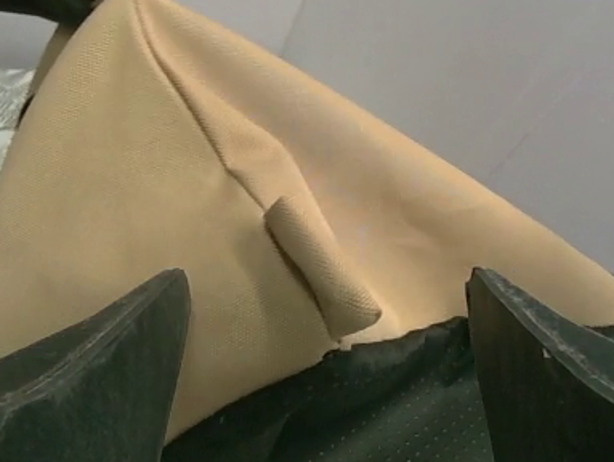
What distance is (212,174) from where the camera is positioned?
0.187 meters

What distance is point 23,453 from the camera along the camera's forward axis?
0.240 ft

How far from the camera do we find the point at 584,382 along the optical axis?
81mm

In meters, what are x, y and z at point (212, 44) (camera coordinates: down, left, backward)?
(-0.062, 0.031, -0.208)

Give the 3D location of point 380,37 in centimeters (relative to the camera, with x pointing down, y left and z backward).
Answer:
(-24.4, -9.4, -78.3)

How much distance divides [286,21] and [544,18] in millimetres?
442

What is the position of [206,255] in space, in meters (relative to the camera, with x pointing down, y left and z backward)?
(0.007, 0.029, -0.183)

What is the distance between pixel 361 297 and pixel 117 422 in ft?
0.271

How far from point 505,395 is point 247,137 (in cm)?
11.2

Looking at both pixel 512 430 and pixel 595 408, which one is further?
pixel 512 430

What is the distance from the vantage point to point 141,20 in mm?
195

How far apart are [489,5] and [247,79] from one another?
0.507 m

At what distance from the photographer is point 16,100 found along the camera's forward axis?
0.760 meters

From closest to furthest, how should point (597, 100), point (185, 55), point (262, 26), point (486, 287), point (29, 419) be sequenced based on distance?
point (29, 419)
point (486, 287)
point (185, 55)
point (597, 100)
point (262, 26)

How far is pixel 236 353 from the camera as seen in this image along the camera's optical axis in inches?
7.19

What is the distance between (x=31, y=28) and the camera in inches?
30.83

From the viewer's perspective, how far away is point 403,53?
75.4 centimetres

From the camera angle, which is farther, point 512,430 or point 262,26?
point 262,26

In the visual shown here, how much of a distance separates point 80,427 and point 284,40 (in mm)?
927

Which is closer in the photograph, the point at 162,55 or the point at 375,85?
the point at 162,55

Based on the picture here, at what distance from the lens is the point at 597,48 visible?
55.1cm

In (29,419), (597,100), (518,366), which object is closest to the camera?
(29,419)

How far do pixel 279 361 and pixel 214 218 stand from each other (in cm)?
4.5
